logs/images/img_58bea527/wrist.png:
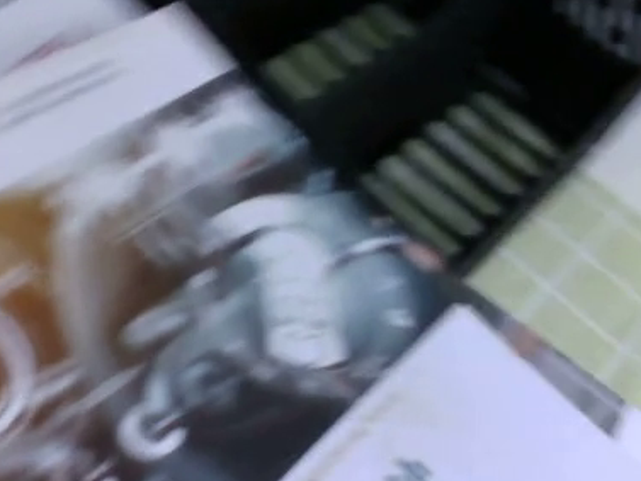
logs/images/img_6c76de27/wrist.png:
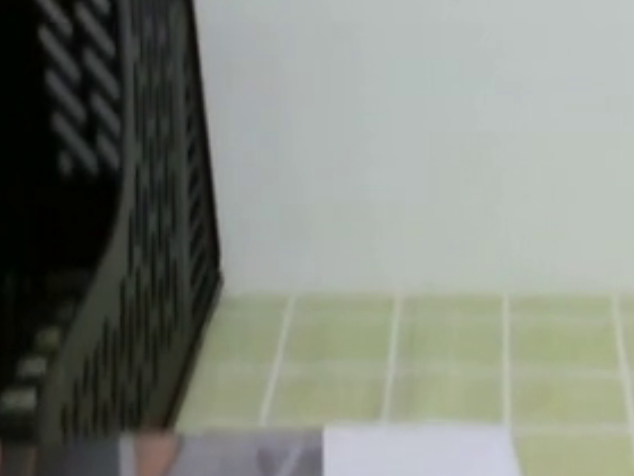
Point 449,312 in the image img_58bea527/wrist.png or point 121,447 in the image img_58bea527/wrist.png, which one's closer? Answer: Point 121,447 in the image img_58bea527/wrist.png, I think.
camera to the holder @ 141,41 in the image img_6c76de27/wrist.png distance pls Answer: Roughly 17.8 inches from the viewpoint.
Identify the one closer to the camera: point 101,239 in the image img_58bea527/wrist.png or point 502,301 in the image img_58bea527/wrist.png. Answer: Pretty sure it's point 101,239 in the image img_58bea527/wrist.png.
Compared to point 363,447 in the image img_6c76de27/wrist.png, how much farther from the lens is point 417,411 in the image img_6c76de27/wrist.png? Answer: Approximately 8.0 inches.
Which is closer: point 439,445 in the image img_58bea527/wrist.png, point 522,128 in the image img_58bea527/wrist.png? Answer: Pretty sure it's point 439,445 in the image img_58bea527/wrist.png.
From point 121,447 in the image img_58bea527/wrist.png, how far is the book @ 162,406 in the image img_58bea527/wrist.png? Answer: Roughly 0.6 inches in a straight line.
